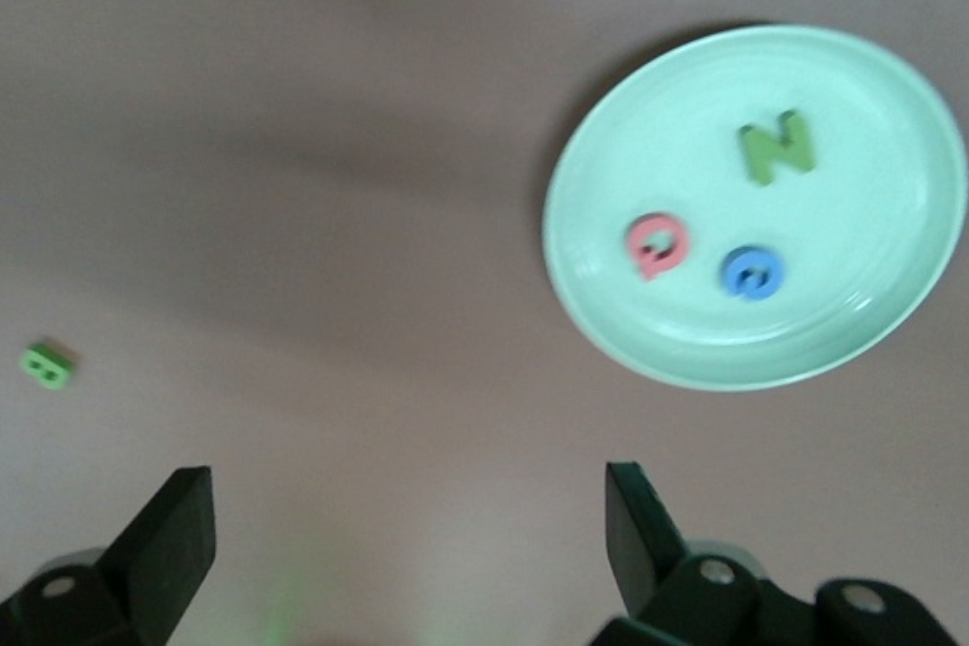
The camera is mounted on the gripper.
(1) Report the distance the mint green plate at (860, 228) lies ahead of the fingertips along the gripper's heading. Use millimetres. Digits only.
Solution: 186
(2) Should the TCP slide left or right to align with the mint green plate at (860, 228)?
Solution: right
